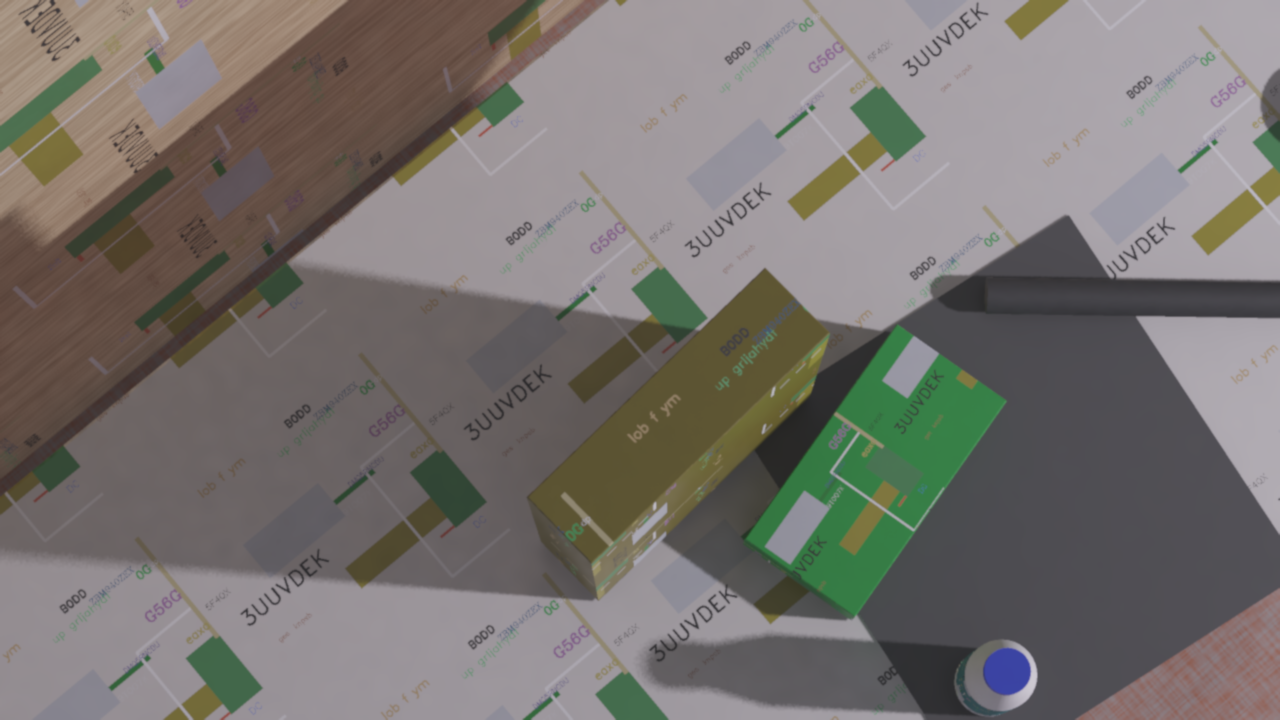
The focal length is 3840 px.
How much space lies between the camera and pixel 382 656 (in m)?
2.607

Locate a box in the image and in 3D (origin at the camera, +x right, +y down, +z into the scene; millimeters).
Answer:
[680, 434], at (24, 45, 2314)

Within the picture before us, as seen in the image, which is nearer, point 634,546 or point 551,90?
point 634,546

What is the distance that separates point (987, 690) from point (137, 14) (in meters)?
0.696

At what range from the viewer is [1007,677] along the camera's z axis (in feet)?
8.065

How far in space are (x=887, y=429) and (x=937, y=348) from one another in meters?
0.082

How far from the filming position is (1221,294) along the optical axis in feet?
8.567

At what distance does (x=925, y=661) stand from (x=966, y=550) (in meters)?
0.081

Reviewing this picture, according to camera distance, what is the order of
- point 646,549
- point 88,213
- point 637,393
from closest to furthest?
point 637,393 < point 646,549 < point 88,213

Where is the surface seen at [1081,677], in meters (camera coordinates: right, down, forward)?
(0.299, 0.215, 2.602)

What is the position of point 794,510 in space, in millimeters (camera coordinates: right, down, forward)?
(104, 101, 2578)

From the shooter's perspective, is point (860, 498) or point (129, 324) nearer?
point (860, 498)

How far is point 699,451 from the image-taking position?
7.588 ft

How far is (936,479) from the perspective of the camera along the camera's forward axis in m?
2.580

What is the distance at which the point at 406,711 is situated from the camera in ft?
8.537

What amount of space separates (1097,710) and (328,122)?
2.749 ft

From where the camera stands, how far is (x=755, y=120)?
2.656 meters

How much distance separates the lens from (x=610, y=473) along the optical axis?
7.583 ft
